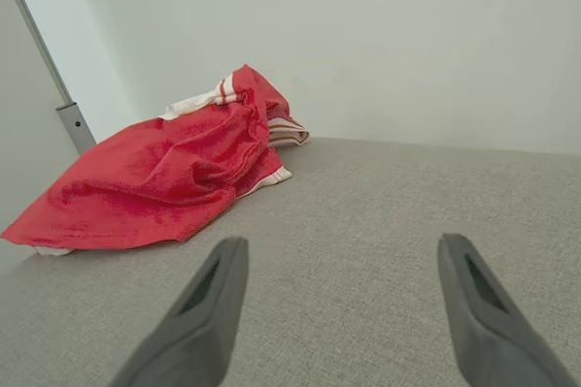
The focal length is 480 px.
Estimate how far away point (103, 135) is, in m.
1.128
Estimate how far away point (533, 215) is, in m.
0.312
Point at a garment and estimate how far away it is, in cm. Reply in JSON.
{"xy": [153, 182], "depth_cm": 39.4}
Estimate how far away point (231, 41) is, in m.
0.842
